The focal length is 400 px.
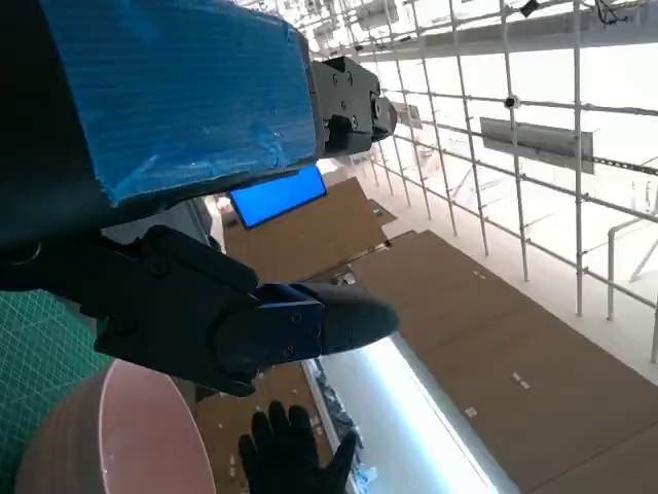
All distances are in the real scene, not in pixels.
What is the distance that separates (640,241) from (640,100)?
92.7 cm

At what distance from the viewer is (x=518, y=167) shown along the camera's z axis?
136.54 inches

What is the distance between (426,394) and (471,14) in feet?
9.734

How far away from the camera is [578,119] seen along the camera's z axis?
8.911 ft

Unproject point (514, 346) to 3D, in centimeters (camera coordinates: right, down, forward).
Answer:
(116.0, 60.2, 249.1)

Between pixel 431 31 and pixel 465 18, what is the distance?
52.6 centimetres

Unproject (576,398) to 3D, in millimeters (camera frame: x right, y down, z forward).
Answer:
(1305, 785, 2096)

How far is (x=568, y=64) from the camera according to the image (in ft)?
8.719

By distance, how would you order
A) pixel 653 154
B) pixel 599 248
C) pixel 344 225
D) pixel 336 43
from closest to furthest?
pixel 653 154, pixel 599 248, pixel 344 225, pixel 336 43

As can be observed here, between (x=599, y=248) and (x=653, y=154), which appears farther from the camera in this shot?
(x=599, y=248)

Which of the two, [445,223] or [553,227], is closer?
[553,227]

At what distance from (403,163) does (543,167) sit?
7.441 feet

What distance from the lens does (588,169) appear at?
9.242ft

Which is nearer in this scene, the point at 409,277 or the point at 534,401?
the point at 534,401

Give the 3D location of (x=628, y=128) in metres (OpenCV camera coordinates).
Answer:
(1.844, -0.742, 2.444)

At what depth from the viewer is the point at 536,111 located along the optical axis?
3.071m

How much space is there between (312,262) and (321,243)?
0.216m

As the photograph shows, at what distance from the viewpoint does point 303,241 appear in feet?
12.169

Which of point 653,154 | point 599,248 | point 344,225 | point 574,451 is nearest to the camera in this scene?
point 574,451

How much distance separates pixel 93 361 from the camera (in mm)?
466

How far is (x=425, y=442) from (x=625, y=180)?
2104 mm

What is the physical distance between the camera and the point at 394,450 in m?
2.380

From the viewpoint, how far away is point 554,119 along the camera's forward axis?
9.650ft
